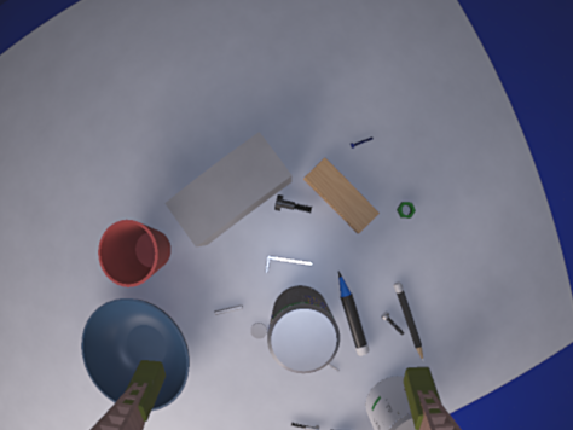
Looking down from my wrist, is the cup located at (132, 253) off to my left? Write 1 for yes and 0 for no. 1
Can you tell me the distance from the gripper's fingers to the driver bit located at (229, 309) in millimetres? Just the number. 306
Sideways adjustment for the can located at (302, 331) in millimetres? Just the number. Positive means right. 6
how far in front of the tool tip is the block located at (229, 191), along the approach
(Unit: millimetres) Just the number. 259
For a straight-on approach to the block located at (229, 191), what lateral and vertical repositioning does the gripper need first in millimetres? Just the number. Use signs: + is right and down. -72, -3
How far is the hex key located at (287, 260) from where the fingertips are in millimetres? Just the number. 299
The can located at (302, 331) — depth in millimetres? Just the number. 334
I need to center on the coin located at (259, 330). Shift left or right? left
